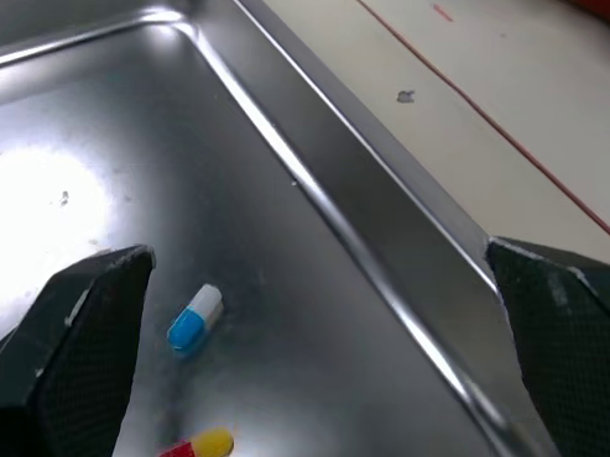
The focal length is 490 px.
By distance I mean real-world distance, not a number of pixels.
distance between pixel (x=340, y=392) and pixel (x=308, y=14) = 195 mm
distance between pixel (x=470, y=83) and pixel (x=225, y=277) = 152 mm
distance between pixel (x=20, y=327) and pixel (x=540, y=10) = 301 mm
pixel (x=584, y=395) depth (from camera) = 72 mm
viewer distance to pixel (x=340, y=392) = 138 mm
